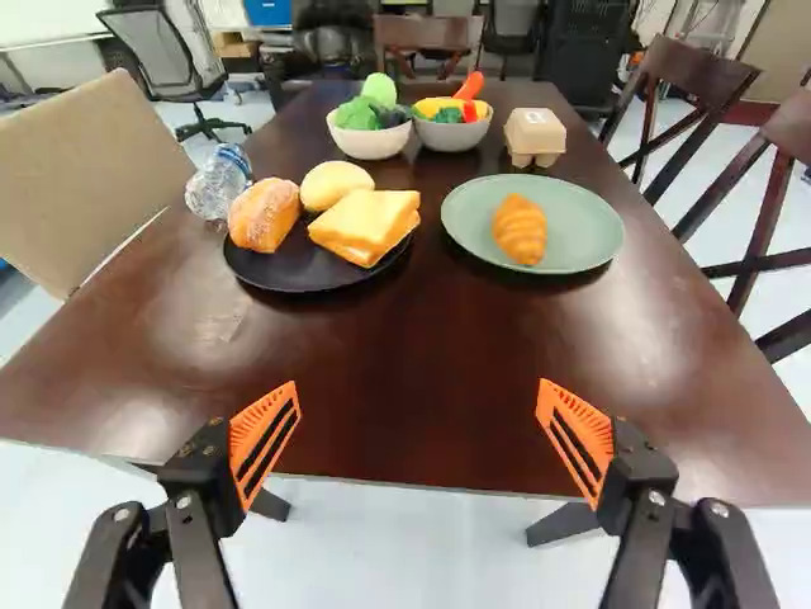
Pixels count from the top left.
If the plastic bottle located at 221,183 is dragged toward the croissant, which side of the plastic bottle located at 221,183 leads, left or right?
right
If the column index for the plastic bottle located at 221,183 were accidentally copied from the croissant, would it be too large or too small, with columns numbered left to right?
too large
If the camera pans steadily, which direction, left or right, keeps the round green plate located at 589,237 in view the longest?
right
